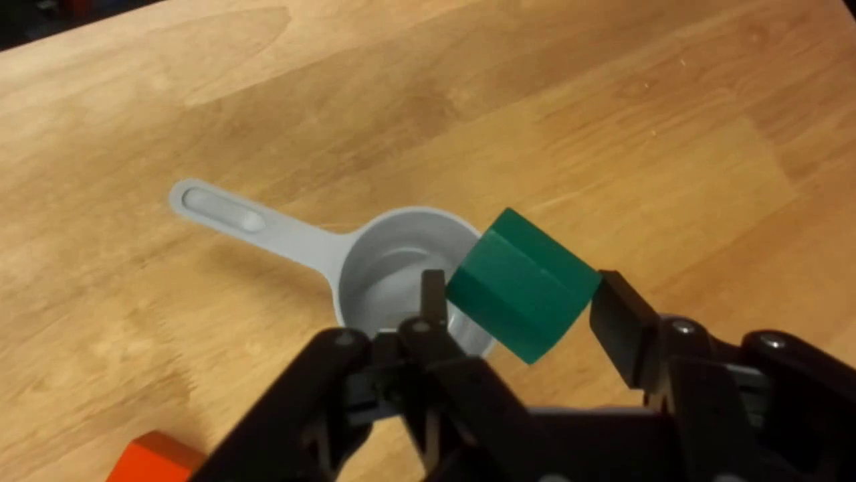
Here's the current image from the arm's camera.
From the image, the width of the green block @ (528, 287) is estimated at 39mm.
From the camera's viewpoint, the farther of the orange block @ (154, 462) and the green block @ (528, 287) is the orange block.
Taking depth into account, the green block @ (528, 287) and the orange block @ (154, 462) are 198mm apart.
